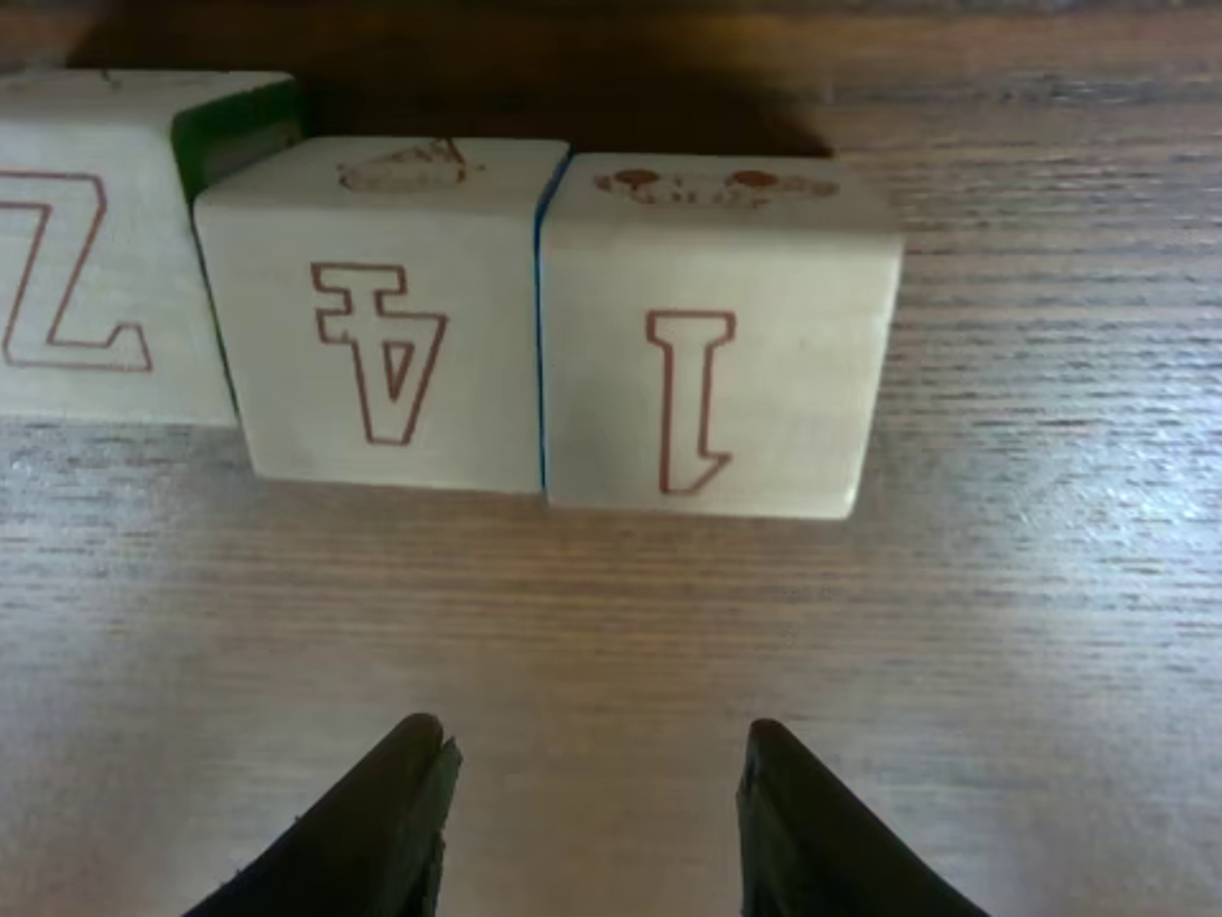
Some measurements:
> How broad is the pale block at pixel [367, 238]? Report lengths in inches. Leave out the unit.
1.2
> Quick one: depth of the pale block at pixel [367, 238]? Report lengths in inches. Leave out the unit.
2.8
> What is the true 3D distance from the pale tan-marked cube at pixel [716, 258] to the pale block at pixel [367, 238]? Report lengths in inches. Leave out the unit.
1.2
